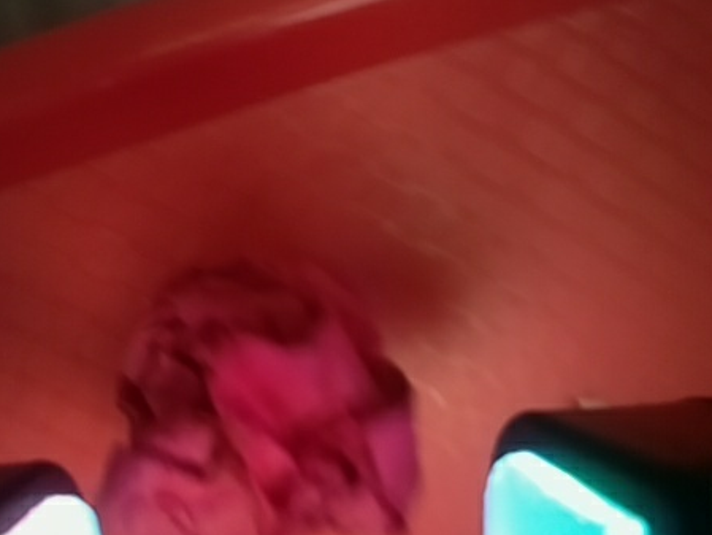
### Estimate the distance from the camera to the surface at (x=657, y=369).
0.130 meters

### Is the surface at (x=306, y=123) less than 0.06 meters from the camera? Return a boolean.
False

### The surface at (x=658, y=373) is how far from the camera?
0.130 meters

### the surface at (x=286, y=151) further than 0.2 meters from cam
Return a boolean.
False

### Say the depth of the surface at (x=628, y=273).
0.127 meters

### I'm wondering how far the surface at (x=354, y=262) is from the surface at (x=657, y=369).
0.079 meters

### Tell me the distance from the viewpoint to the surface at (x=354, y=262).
0.118 meters

